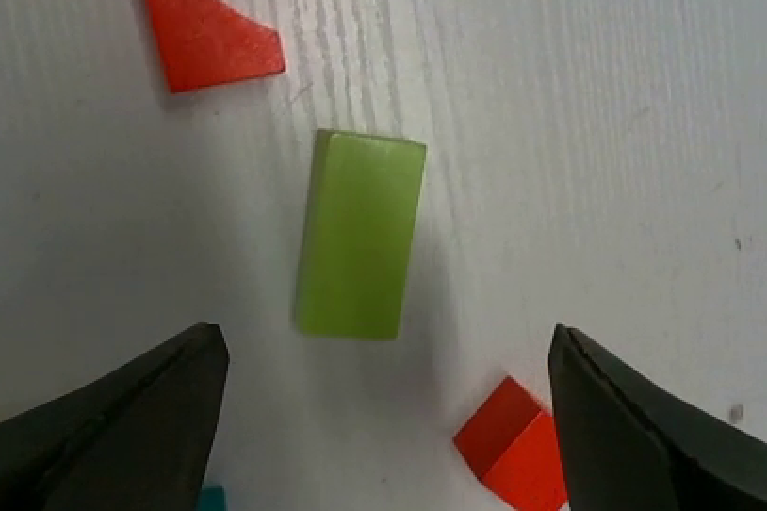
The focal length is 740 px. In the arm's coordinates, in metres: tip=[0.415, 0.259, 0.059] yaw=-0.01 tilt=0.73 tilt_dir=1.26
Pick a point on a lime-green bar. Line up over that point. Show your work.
Lime-green bar: at (360, 234)
Where the gripper would land: (354, 301)
Gap right in the image: about 0.002 m
Gap up in the image: about 0.017 m
Image right, in the arm's axes = (cos(yaw), sin(yaw)) = (cos(-0.01), sin(-0.01)) = (1.000, -0.010)
Image up, in the arm's axes = (-sin(yaw), cos(yaw)) = (0.010, 1.000)
Move = gap right * image right + gap up * image up = 0.002 * (1.000, -0.010) + 0.017 * (0.010, 1.000) = (0.002, 0.017) m
New position = tip + move = (0.415, 0.259) + (0.002, 0.017) = (0.417, 0.276) m
Distance to move = sqrt(0.002^2 + 0.017^2) = 0.017 m
Lined up to begin with (within 0.02 m)? 0.017 < 0.02, so yes
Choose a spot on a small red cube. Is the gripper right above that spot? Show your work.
Small red cube: at (513, 449)
Where the gripper would land: (354, 301)
Gap right in the image: about 0.039 m
Gap up in the image: about -0.039 m
Image right, in the arm's axes = (cos(yaw), sin(yaw)) = (cos(-0.01), sin(-0.01)) = (1.000, -0.010)
Image up, in the arm's axes = (-sin(yaw), cos(yaw)) = (0.010, 1.000)
Move = gap right * image right + gap up * image up = 0.039 * (1.000, -0.010) + (-0.039) * (0.010, 1.000) = (0.039, -0.039) m
New position = tip + move = (0.415, 0.259) + (0.039, -0.039) = (0.454, 0.220) m
Distance to move = sqrt(0.039^2 + (-0.039)^2) = 0.055 m
Lined up (within 0.02 m)? 0.055 >= 0.02, so no
